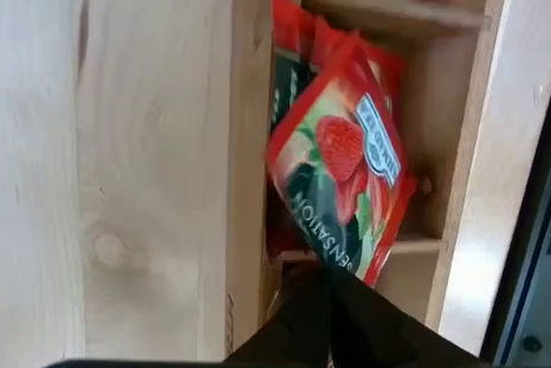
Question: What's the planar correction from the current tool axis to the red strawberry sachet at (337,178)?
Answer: The move is 0.5 cm to the right and 3.0 cm up.

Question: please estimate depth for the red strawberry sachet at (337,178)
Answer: I'd say 10.2 cm.

